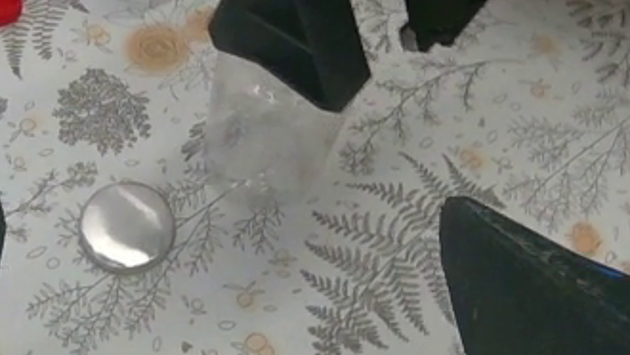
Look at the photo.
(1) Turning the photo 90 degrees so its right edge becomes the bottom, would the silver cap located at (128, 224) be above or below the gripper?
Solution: above
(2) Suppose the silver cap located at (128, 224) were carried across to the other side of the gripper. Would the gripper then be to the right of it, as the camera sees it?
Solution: no
